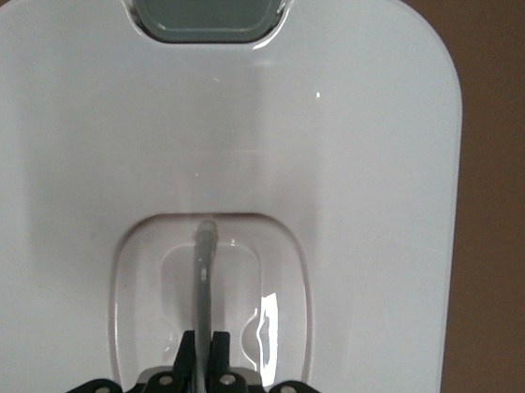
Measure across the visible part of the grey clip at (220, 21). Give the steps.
True span ≈ 6.2 cm
Endpoints: (134, 21), (279, 21)
Span in pixels = 279 - 134 = 145 px
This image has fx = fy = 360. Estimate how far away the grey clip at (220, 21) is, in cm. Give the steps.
Distance = focal length · true span / span in pixels = 360 · 6.2 / 145 = 15.4 cm
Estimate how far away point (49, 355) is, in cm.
17.9
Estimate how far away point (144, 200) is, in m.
0.17
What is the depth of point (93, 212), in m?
0.17
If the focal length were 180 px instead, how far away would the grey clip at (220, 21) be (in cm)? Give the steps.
Distance = focal length · true span / span in pixels = 180 · 6.2 / 145 = 7.7 cm
